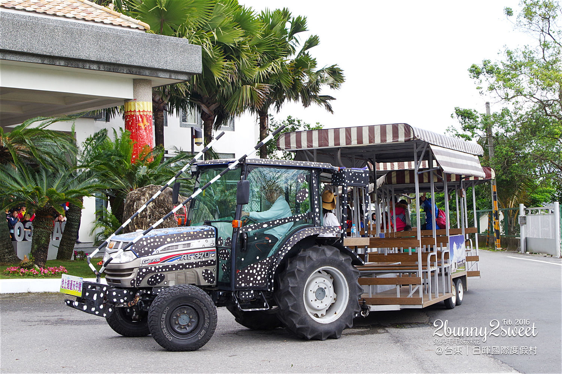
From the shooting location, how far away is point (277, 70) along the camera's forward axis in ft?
79.2

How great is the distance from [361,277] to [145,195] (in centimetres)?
729

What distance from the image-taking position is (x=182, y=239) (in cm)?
738

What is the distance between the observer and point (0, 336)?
8.27 metres

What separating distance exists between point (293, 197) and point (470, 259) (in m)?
5.55

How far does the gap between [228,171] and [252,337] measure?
2355 millimetres

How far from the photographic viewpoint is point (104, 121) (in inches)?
1054

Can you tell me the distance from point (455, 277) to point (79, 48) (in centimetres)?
1028

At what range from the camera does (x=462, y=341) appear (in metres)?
7.57

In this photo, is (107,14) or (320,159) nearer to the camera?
(320,159)

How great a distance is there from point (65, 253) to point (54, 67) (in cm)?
565

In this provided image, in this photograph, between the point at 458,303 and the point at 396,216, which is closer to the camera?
the point at 458,303

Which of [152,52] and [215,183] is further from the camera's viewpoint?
[152,52]

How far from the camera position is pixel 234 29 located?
21.0 metres

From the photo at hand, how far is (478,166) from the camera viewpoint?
35.5 ft

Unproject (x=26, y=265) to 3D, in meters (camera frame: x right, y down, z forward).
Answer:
(-6.12, 1.90, 14.34)

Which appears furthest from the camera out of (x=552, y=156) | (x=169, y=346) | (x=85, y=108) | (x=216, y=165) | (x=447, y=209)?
(x=552, y=156)

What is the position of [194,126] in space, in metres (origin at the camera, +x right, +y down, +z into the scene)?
(-4.24, -2.99, 29.22)

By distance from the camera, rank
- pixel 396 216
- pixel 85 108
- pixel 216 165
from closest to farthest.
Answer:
pixel 216 165, pixel 396 216, pixel 85 108

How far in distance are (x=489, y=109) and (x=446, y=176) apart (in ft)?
67.0

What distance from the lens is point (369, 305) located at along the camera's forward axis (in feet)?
28.0

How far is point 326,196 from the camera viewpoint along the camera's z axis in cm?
854

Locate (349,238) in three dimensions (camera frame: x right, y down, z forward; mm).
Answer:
(965, 736, 8445)
